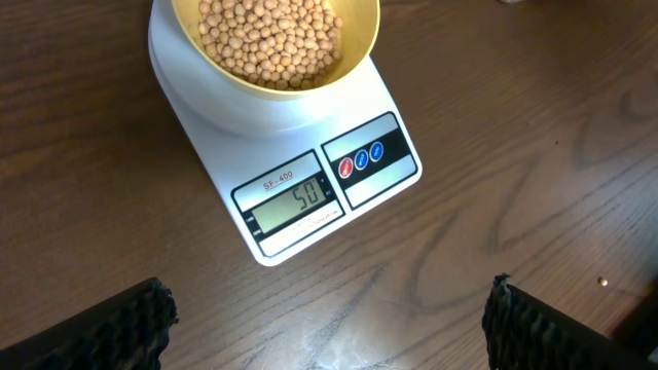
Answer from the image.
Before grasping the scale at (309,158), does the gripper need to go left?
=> yes
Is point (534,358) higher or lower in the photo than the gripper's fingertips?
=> lower
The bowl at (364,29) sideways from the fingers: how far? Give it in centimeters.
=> right by 2.1
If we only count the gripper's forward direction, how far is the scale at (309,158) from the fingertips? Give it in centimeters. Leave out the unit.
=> 15.8
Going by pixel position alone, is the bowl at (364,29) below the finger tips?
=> no
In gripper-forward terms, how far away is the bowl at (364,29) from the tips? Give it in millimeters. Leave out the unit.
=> 163
